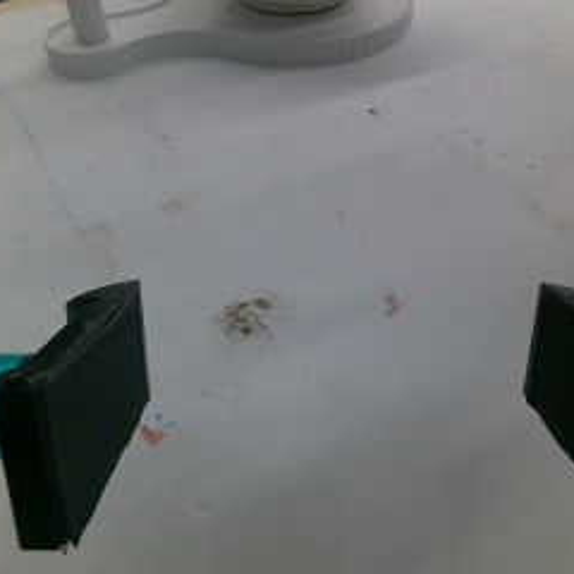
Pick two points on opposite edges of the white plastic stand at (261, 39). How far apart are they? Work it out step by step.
Actual size ≈ 23.1 cm
Opposite edges: (46, 39), (398, 39)
Apparent size = 398 − 46 = 352 px
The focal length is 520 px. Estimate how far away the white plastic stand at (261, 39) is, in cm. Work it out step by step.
Distance = focal length × actual size ÷ apparent size = 520 × 23.1 ÷ 352 = 34.1 cm
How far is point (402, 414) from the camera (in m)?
0.170
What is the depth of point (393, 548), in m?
0.143
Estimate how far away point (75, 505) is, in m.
0.070
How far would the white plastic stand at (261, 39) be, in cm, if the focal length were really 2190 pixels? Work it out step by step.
Distance = focal length × actual size ÷ apparent size = 2190 × 23.1 ÷ 352 = 143.7 cm
